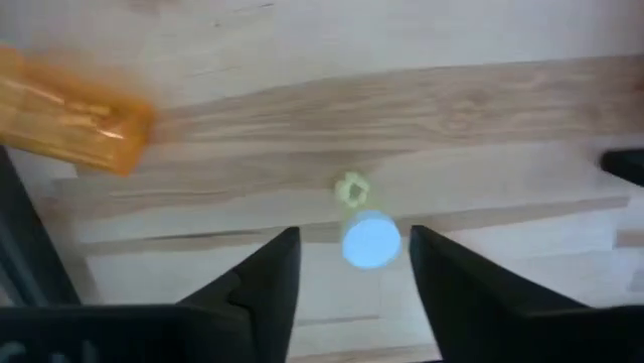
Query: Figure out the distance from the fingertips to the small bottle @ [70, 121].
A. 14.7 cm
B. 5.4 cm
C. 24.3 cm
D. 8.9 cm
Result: A
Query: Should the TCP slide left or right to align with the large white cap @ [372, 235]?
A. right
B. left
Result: A
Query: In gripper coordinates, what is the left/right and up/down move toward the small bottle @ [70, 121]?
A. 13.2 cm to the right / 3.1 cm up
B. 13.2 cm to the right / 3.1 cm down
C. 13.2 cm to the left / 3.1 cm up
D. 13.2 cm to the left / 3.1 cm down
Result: C
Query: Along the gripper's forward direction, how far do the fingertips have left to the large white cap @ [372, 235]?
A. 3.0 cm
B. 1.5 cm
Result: A
